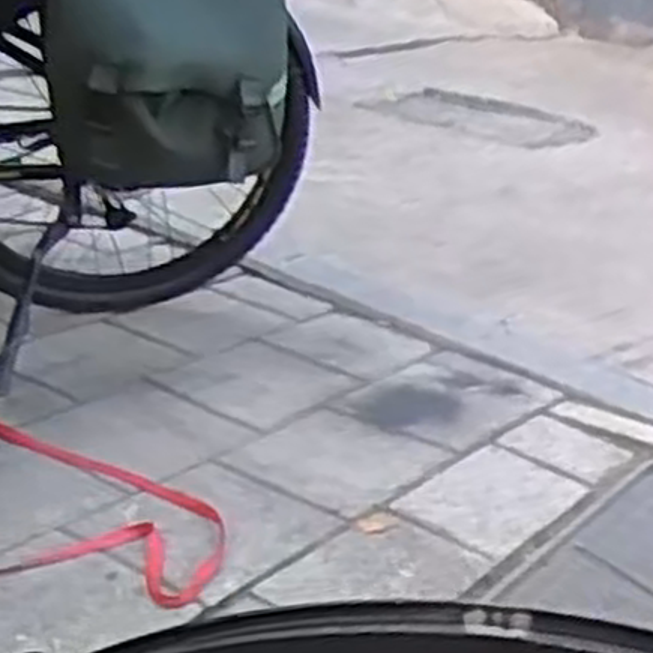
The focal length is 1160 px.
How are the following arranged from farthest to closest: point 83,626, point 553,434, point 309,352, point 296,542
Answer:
point 309,352
point 553,434
point 296,542
point 83,626

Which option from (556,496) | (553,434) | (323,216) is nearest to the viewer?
(556,496)

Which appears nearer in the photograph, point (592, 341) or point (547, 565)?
point (547, 565)

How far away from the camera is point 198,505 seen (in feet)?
4.717

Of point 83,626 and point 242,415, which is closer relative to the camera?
point 83,626

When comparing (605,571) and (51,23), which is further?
(51,23)

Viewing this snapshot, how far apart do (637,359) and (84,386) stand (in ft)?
3.052

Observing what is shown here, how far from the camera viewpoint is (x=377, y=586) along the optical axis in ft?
4.339

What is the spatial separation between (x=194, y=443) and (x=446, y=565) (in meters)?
0.392

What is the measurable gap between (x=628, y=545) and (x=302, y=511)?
41.0cm

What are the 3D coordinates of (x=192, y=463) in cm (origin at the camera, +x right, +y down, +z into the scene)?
(-17.0, 17.4, 151.6)

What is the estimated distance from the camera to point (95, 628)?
1203 mm

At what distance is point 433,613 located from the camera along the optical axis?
332 mm

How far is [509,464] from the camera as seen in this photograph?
158.6cm

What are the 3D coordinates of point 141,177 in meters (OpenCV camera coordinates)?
(-0.260, -0.210, 1.661)

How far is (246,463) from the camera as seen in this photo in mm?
1529

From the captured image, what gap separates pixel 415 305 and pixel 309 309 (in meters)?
0.196

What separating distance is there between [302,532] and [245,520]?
71 mm

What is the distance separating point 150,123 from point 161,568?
595 millimetres

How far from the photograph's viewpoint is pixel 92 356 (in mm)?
1801

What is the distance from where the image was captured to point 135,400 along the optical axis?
5.553ft

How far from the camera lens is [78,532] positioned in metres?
1.374

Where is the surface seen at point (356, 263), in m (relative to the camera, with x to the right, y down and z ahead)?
(0.059, -0.124, 2.280)
